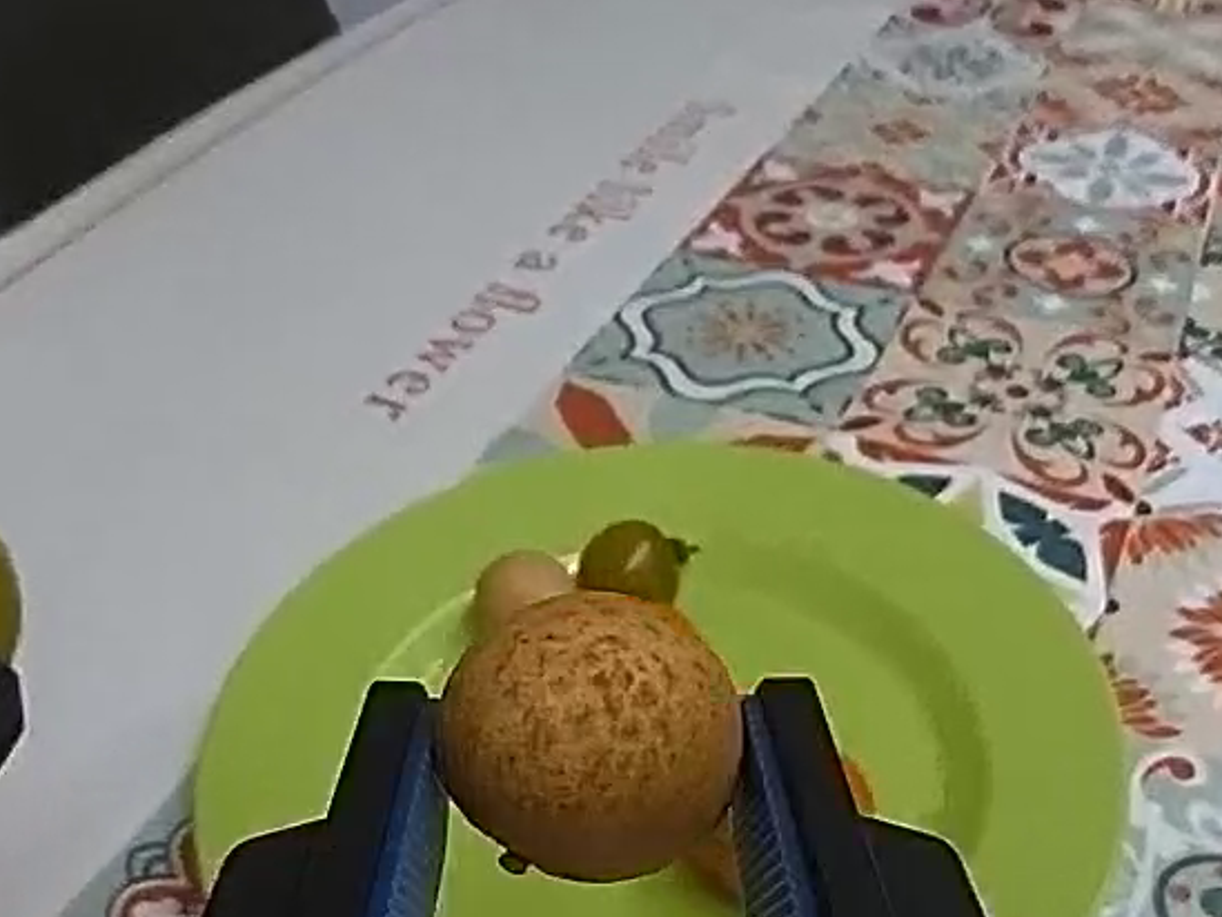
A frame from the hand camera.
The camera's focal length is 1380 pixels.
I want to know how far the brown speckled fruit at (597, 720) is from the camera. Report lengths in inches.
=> 4.1 inches
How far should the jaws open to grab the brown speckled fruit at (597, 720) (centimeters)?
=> 2.3 centimeters
